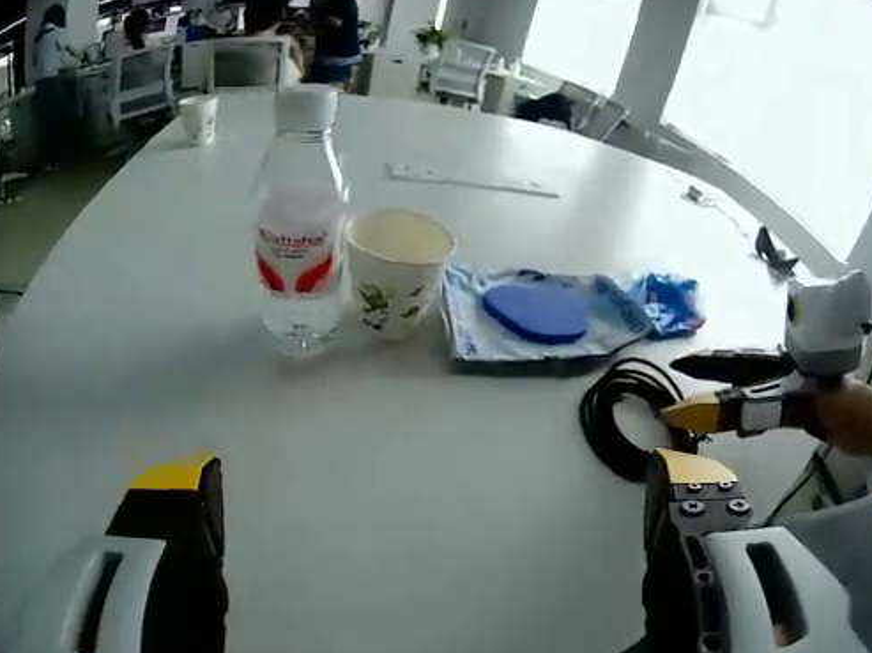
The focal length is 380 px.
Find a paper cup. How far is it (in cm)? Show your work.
Position in the image: (418, 241)
Edge pixels: (365, 326), (411, 211)
Span in pixels = √((411 − 365)² + (326 − 211)²) = 124 px
Actual span ≈ 9.0 cm
Distance from the camera = focal length × actual span / span in pixels = 380 × 9.0 / 124 = 27.6 cm
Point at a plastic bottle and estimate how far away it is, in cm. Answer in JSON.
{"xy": [301, 197], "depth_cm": 17.8}
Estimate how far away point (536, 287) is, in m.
0.352
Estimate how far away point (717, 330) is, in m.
0.398
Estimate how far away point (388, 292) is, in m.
0.243
